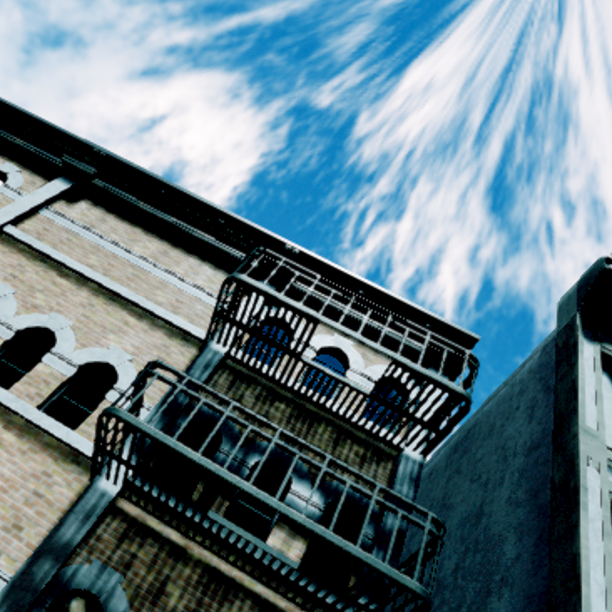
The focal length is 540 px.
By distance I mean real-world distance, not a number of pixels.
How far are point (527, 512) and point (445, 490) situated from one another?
3.36 metres

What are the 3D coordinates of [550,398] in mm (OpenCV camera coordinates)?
(3607, 1459, 8714)

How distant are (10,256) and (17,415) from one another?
2.95m

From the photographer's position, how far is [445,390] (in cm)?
658

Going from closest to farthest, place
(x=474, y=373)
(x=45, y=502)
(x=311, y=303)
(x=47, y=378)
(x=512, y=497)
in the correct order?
(x=45, y=502), (x=47, y=378), (x=474, y=373), (x=512, y=497), (x=311, y=303)

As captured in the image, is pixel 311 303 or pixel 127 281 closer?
pixel 127 281

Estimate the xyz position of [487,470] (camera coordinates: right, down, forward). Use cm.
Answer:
(295, 279, 929)

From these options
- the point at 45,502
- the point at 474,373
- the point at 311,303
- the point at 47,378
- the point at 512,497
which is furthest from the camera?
the point at 311,303

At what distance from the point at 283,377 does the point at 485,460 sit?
14.5 ft

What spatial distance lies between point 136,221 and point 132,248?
79cm

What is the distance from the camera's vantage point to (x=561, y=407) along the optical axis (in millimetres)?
8037

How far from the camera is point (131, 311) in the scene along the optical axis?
7518 mm

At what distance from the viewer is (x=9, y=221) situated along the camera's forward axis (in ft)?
25.7

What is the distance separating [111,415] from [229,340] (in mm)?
3133

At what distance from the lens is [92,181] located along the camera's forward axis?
9.33 m

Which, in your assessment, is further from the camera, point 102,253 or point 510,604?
point 102,253

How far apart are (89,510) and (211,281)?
14.7 ft

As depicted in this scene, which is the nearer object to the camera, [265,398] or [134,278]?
[265,398]

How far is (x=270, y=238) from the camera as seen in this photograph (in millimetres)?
9550

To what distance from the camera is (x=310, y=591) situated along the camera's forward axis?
5317mm

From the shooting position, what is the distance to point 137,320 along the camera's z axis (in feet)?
24.4

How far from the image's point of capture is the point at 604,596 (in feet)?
17.7

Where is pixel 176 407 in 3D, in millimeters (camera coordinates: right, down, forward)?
(-1612, 1253, 6347)
